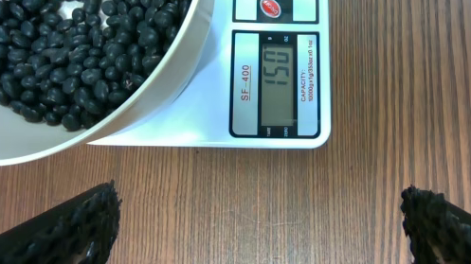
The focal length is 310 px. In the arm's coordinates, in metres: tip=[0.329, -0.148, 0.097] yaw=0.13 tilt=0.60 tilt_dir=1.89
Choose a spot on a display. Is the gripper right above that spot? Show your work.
Display: pixel (278, 54)
Spot straight below the gripper: (289, 168)
Gap right in the picture ≈ -0.006 m
Gap up in the picture ≈ 0.072 m
Picture right, in the arm's axes = (cos(yaw), sin(yaw)) = (cos(0.13), sin(0.13)) = (0.992, 0.130)
Picture up, in the arm's axes = (-sin(yaw), cos(yaw)) = (-0.130, 0.992)
Move = gap right × picture right + gap up × picture up = -0.006 × (0.992, 0.130) + 0.072 × (-0.130, 0.992) = (-0.015, 0.071) m
Target = tip + move = (0.329, -0.148) + (-0.015, 0.071) = (0.314, -0.077) m
Distance to move = √((-0.015)² + 0.071²) = 0.073 m
Lined up (within 0.02 m)? 0.073 ≥ 0.02, so no
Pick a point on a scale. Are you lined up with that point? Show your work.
Scale: pixel (252, 103)
Spot straight below the gripper: (289, 168)
Gap right in the picture ≈ -0.021 m
Gap up in the picture ≈ 0.040 m
Picture right, in the arm's axes = (cos(yaw), sin(yaw)) = (cos(0.13), sin(0.13)) = (0.992, 0.130)
Picture up, in the arm's axes = (-sin(yaw), cos(yaw)) = (-0.130, 0.992)
Move = gap right × picture right + gap up × picture up = -0.021 × (0.992, 0.130) + 0.040 × (-0.130, 0.992) = (-0.026, 0.037) m
Target = tip + move = (0.329, -0.148) + (-0.026, 0.037) = (0.303, -0.111) m
Distance to move = √((-0.026)² + 0.037²) = 0.045 m
Lined up (within 0.02 m)? 0.045 ≥ 0.02, so no
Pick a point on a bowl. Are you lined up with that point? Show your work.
Bowl: pixel (6, 141)
Spot straight below the gripper: (289, 168)
Gap right in the picture ≈ -0.125 m
Gap up in the picture ≈ 0.017 m
Picture right, in the arm's axes = (cos(yaw), sin(yaw)) = (cos(0.13), sin(0.13)) = (0.992, 0.130)
Picture up, in the arm's axes = (-sin(yaw), cos(yaw)) = (-0.130, 0.992)
Move = gap right × picture right + gap up × picture up = -0.125 × (0.992, 0.130) + 0.017 × (-0.130, 0.992) = (-0.126, 0.001) m
Target = tip + move = (0.329, -0.148) + (-0.126, 0.001) = (0.203, -0.147) m
Distance to move = √((-0.126)² + 0.001²) = 0.126 m
Lined up (within 0.02 m)? 0.126 ≥ 0.02, so no
